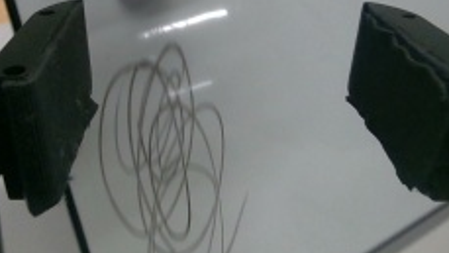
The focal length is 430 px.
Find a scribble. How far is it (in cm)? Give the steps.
Location: (163, 181)
Edge pixels: (111, 197), (224, 160)
Span in the image = sqrt((224 - 111)^2 + (197 - 160)^2) = 119 px
True span ≈ 5.4 cm
Distance = focal length * true span / span in the image = 430 * 5.4 / 119 = 19.5 cm
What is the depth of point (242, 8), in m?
0.194
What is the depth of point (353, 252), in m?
0.247
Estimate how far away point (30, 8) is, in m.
0.153
